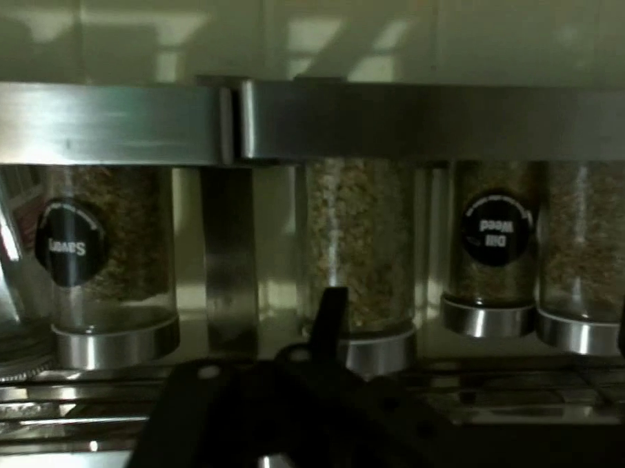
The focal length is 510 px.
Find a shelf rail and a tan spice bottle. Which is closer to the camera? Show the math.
Shelf rail: pixel (494, 124), depth ≈ 16.6 cm
Tan spice bottle: pixel (595, 241), depth ≈ 19.0 cm
Comparison: 16.6 < 19.0
Answer: shelf rail
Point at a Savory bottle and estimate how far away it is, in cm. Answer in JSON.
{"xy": [119, 241], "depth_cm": 17.6}
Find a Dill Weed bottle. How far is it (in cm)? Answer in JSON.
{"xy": [492, 275], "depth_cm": 21.1}
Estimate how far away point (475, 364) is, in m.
0.266
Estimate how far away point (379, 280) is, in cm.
18.8
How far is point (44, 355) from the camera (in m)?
0.216
